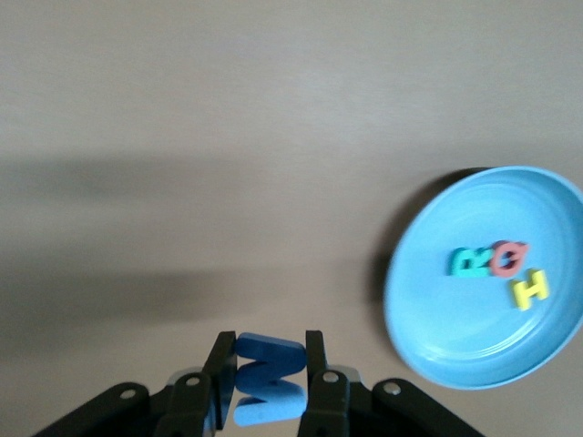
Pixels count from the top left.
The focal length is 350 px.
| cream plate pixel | not in frame |
| blue plate pixel | column 438, row 320 |
